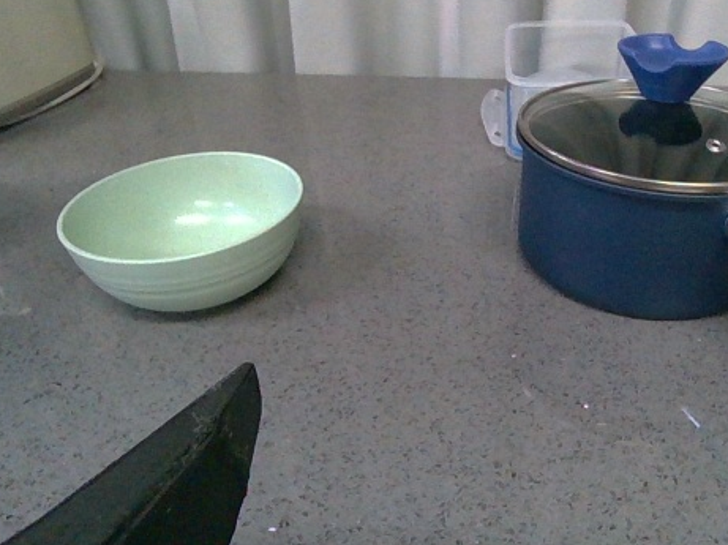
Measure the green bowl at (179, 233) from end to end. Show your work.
True size ≈ 12.8 cm
Endpoints: (57, 231), (297, 231)
Size in the image = 297 - 57 = 240 px
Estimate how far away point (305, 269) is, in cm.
40.7
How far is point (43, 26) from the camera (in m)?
0.67
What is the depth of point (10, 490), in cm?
26.4
